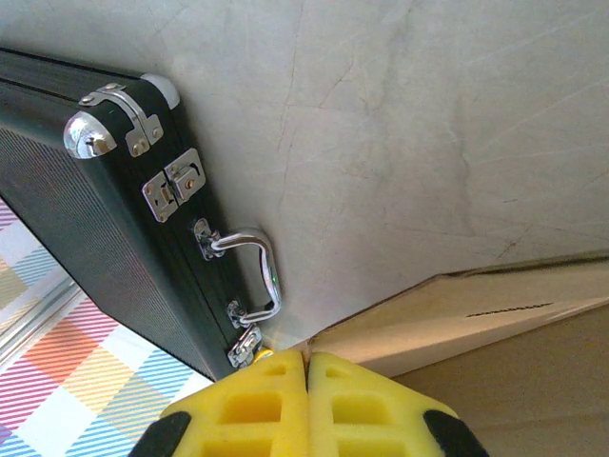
Depth estimate for the spot at <348, 187>, please.
A) 19 cm B) 9 cm C) 86 cm D) 40 cm
A)
Is the spot at <68, 356> at less than 150 cm from the camera?
A) Yes B) No
A)
From the camera's point of view, which is nearer: the spot at <303, 188> or the spot at <468, 222>?
A) the spot at <303, 188> B) the spot at <468, 222>
B)
What depth would a depth sensor at the camera report for the spot at <103, 199>?
A) 33 cm B) 19 cm
B)
The spot at <372, 377> vs the spot at <429, 153>: is the first one nearer the camera?
A) No B) Yes
B)
